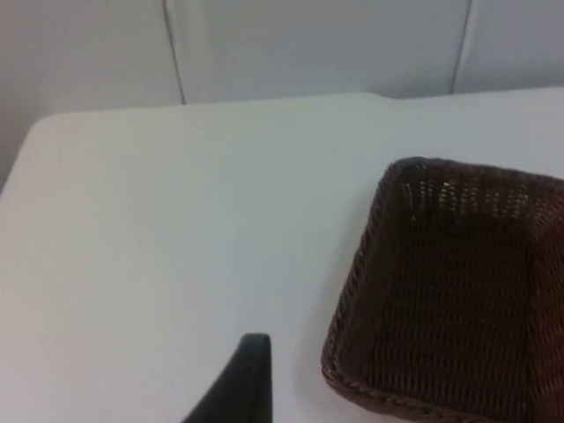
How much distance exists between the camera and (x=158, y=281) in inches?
21.80

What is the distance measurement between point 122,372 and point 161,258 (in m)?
0.133

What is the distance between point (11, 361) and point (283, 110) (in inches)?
18.32

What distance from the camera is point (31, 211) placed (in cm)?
63.5

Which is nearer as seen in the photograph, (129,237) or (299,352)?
(299,352)

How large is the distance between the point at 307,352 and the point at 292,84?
426 millimetres

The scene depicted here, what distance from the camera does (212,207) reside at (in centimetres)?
63.0

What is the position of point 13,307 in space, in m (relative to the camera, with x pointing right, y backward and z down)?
(-0.267, -0.537, 0.085)

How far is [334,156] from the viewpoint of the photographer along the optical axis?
2.267 ft

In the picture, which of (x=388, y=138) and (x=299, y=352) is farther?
(x=388, y=138)

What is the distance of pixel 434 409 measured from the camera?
1.232ft

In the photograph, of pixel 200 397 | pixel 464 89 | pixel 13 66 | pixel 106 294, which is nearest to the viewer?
pixel 200 397

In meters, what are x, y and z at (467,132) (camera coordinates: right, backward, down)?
(0.240, -0.718, -0.117)

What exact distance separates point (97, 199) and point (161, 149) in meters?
0.114

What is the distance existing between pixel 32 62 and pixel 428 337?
59.7 centimetres

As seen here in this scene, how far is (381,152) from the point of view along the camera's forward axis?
692 mm

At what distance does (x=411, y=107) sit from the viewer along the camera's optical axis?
0.762 metres

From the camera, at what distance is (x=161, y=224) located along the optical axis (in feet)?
2.008

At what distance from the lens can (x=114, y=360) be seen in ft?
1.608

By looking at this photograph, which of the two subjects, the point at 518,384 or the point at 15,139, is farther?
the point at 15,139

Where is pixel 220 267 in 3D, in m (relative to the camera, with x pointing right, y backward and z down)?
(-0.068, -0.563, 0.048)

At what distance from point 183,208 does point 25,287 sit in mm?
183

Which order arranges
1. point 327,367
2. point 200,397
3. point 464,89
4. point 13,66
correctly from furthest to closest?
point 464,89 > point 13,66 > point 200,397 > point 327,367
